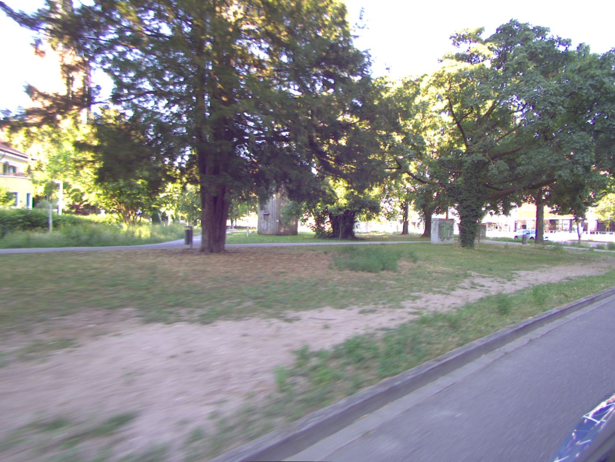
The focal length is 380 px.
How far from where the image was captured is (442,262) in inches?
523

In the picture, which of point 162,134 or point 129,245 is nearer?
point 162,134

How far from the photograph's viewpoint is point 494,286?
8.98 meters

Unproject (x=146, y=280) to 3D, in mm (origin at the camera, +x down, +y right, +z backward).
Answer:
(943, -3238, -7508)

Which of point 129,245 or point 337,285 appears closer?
point 337,285

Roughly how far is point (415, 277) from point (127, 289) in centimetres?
659

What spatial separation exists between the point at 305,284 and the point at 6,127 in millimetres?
8040

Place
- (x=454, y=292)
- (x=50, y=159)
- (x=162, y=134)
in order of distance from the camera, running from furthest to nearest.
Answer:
1. (x=50, y=159)
2. (x=162, y=134)
3. (x=454, y=292)

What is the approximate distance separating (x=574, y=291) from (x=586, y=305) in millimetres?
1065

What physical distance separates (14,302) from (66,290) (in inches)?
32.4

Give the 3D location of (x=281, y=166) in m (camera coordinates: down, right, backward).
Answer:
(-1.65, -0.70, -10.14)

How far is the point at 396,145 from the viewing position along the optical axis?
44.9 ft

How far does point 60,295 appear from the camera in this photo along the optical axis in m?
5.92

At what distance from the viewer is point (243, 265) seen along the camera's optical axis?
985 cm

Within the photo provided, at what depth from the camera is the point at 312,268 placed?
10.0 metres

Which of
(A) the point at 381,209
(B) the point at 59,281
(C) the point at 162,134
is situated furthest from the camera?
(A) the point at 381,209

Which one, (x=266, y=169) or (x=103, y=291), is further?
(x=266, y=169)

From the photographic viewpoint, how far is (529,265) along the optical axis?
14.2 m

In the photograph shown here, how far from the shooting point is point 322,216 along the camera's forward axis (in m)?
31.0

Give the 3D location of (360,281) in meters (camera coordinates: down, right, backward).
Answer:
(1.11, 1.21, -8.81)

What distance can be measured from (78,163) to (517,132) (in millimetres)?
22452

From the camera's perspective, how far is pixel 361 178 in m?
12.2

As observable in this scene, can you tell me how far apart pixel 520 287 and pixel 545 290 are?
538 millimetres
